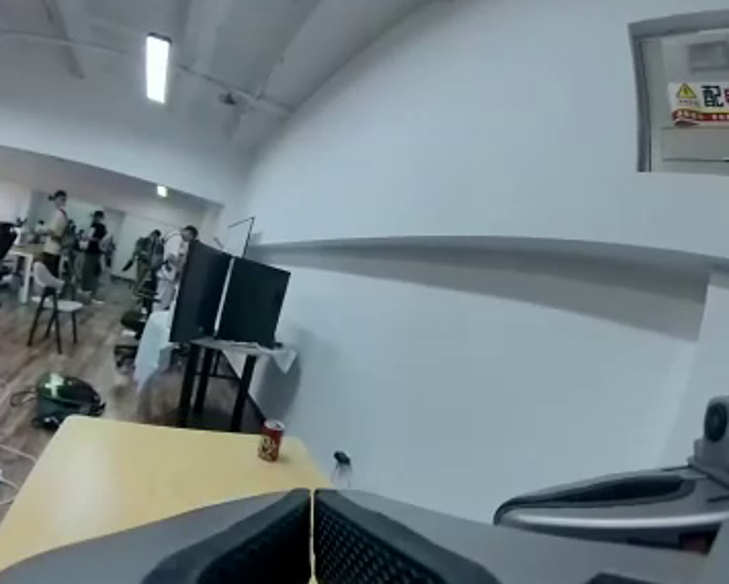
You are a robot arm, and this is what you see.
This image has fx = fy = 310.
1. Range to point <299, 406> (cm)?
About 188.6 cm.
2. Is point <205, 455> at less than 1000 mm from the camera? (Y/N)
Y.
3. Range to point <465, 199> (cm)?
About 111.1 cm.
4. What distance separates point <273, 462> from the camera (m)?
About 0.637 m.
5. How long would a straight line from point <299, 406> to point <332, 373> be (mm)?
About 403 mm.
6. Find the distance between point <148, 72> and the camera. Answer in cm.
About 229.1 cm.
